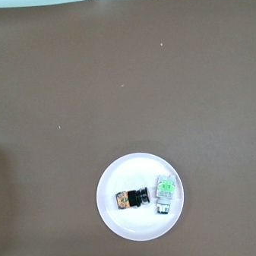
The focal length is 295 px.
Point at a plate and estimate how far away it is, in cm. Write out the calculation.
Location: (138, 225)
Edge pixels: (140, 153), (140, 241)
Apparent size = 241 - 153 = 88 px
True size ≈ 18.6 cm
Depth = focal length · true size / apparent size = 295 · 18.6 / 88 = 62.4 cm
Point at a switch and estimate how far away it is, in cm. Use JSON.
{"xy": [133, 198], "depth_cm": 60.7}
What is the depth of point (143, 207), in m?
0.63
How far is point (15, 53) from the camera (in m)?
0.67
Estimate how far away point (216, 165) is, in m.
0.64
